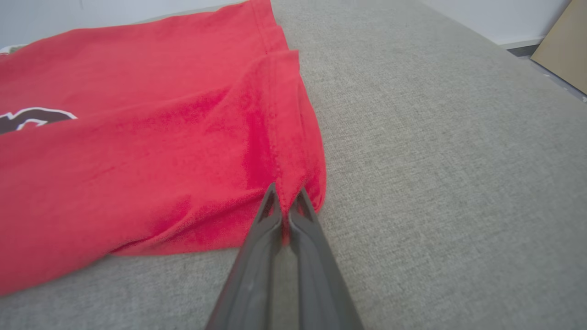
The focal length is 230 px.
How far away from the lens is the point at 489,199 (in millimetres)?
104

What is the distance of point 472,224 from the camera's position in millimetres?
98

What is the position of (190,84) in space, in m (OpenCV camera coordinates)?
(-0.070, -0.055, 0.152)

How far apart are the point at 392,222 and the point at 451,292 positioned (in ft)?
0.107

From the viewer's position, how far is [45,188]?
4.13 inches

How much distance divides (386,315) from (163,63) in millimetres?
208

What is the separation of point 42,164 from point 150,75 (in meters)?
0.087

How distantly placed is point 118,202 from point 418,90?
7.21 inches

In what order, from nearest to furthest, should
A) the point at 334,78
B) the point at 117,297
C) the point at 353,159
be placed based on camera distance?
the point at 117,297
the point at 353,159
the point at 334,78

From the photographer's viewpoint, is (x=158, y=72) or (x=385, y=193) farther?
(x=158, y=72)

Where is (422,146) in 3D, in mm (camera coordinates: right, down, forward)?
(70, -10, 121)

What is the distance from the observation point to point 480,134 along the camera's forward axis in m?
0.127

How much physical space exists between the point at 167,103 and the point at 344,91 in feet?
0.358

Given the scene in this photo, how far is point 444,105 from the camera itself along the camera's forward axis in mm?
140

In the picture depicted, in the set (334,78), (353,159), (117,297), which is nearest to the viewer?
(117,297)

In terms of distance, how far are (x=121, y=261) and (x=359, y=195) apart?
0.106 metres

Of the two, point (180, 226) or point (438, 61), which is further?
point (438, 61)

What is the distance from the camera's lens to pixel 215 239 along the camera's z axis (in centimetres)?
9.5

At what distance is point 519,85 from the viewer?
6.16 inches

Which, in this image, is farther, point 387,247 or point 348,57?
point 348,57

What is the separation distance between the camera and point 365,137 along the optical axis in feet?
0.406

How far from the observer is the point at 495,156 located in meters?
0.118

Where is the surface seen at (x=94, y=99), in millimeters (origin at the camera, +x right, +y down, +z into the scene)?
(-135, -44, 147)
